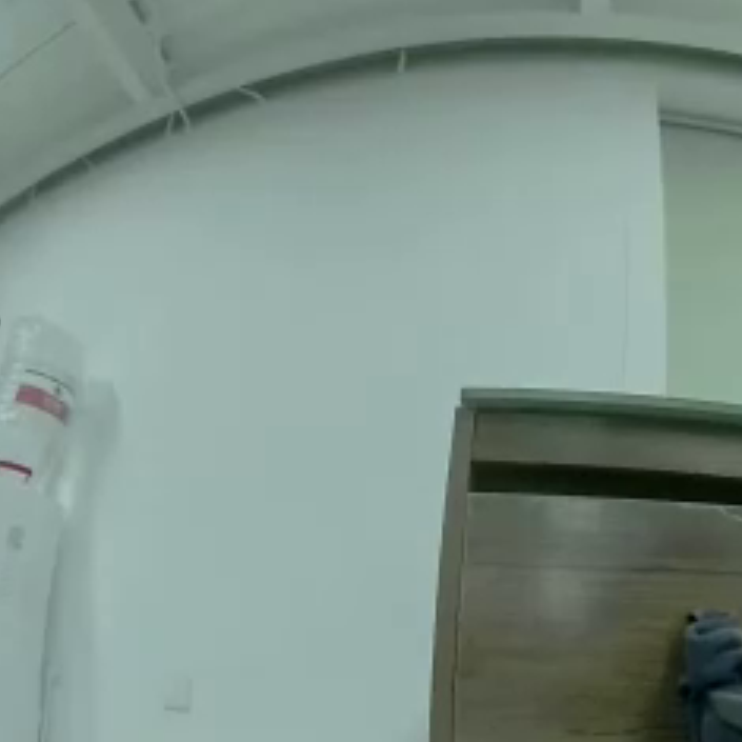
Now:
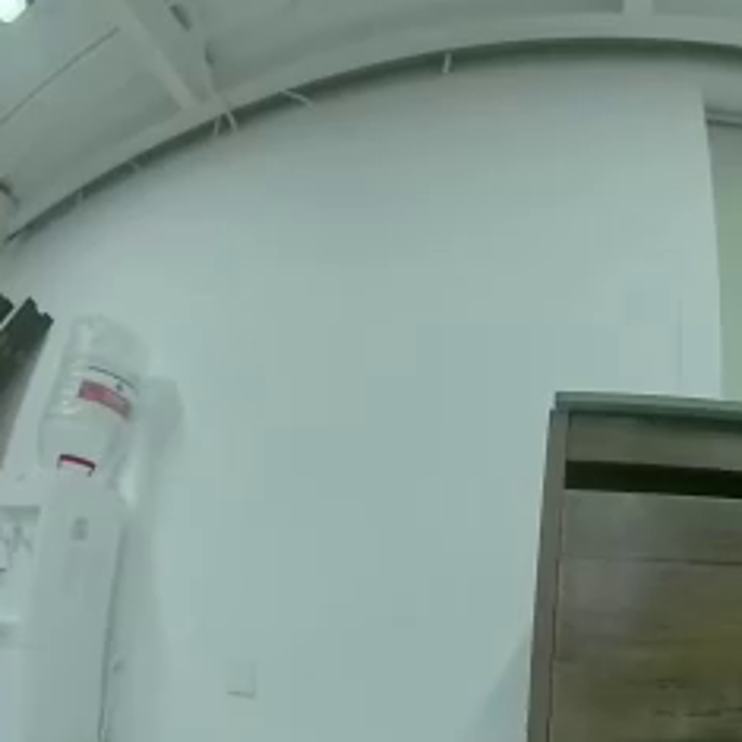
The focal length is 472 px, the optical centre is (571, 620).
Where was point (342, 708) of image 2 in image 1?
[278, 723]
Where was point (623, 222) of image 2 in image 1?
[570, 222]
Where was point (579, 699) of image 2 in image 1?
[484, 718]
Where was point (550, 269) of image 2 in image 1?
[495, 269]
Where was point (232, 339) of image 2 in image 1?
[172, 340]
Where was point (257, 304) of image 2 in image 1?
[198, 305]
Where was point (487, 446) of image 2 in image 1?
[425, 450]
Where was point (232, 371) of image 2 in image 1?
[170, 373]
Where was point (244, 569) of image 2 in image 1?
[179, 579]
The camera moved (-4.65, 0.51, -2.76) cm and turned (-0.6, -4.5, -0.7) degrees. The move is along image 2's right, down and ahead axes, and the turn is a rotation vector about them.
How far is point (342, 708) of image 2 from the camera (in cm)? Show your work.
Same point in image 1: (278, 723)
Lens distortion: too large to triangulate
Estimated depth ≈ 95.4 cm
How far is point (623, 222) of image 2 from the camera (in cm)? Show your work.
Same point in image 1: (570, 222)
Lens distortion: too large to triangulate
Estimated depth ≈ 102.0 cm
